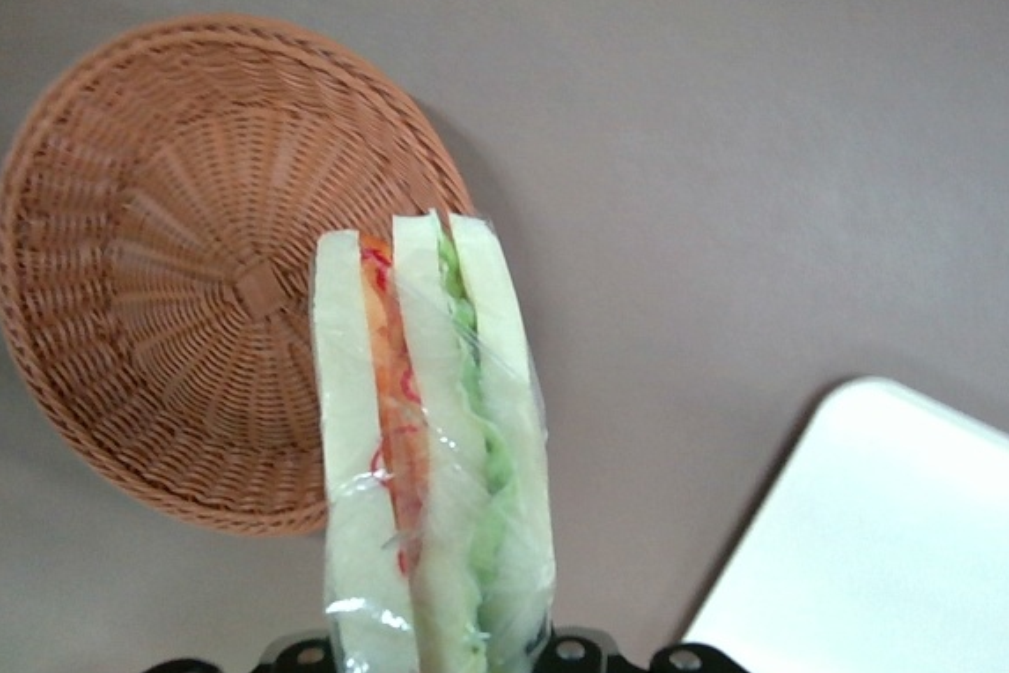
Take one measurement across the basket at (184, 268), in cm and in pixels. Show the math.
True span ≈ 28.7 cm
Opposite edges: (100, 473), (312, 34)
Span in the image = √((312 − 100)² + (473 − 34)²) = 488 px
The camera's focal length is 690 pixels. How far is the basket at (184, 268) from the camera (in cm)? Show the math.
Distance = focal length × true span / span in the image = 690 × 28.7 / 488 = 40.6 cm
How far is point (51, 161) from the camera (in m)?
0.388
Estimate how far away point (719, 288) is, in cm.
41.3
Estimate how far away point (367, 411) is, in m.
0.130
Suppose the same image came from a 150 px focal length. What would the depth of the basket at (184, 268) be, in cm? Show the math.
Distance = focal length × true span / span in the image = 150 × 28.7 / 488 = 8.8 cm
